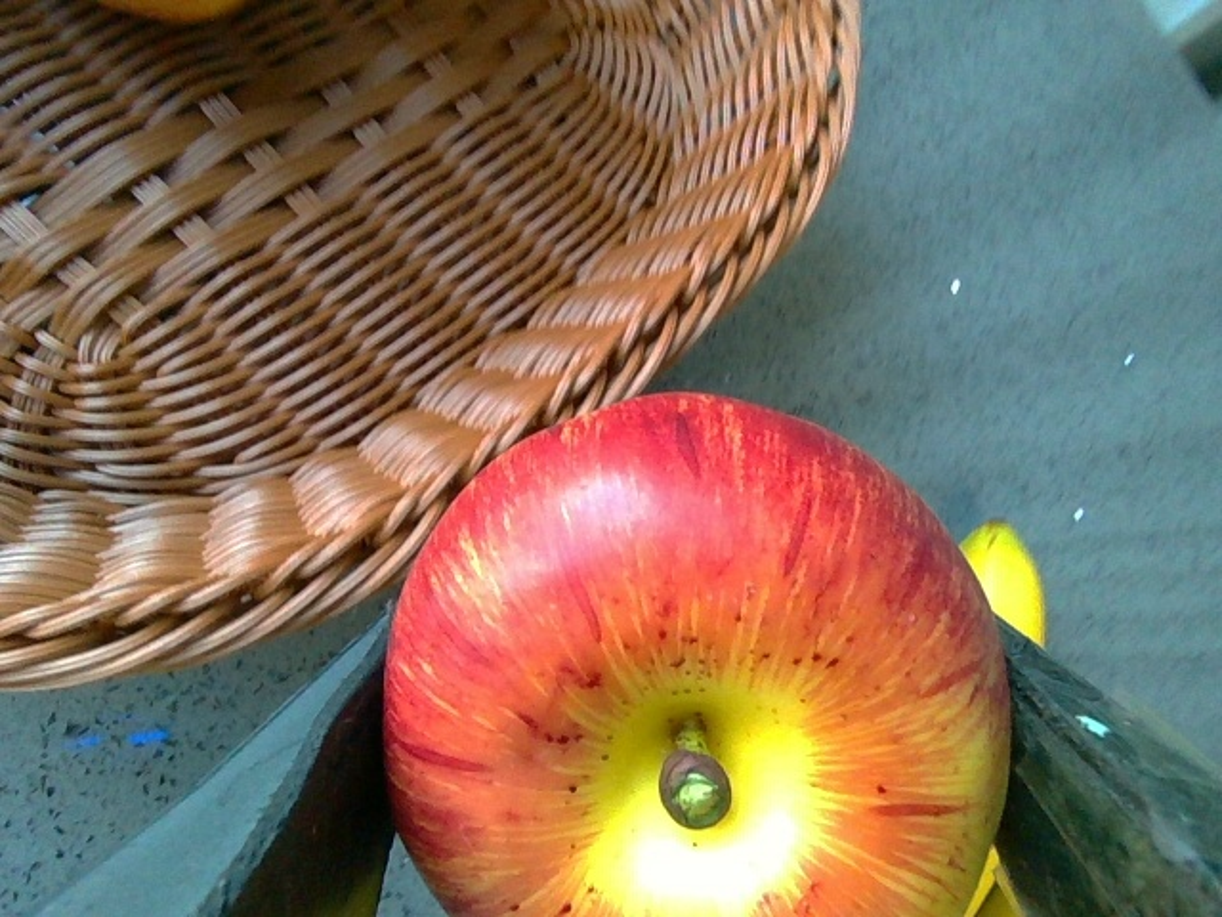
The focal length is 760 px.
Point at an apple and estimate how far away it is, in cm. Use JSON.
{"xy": [697, 663], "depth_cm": 6.9}
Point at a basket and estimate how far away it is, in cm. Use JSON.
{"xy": [329, 247], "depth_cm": 22.1}
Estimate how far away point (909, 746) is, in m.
0.07
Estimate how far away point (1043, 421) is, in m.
0.33
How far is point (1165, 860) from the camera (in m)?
0.06
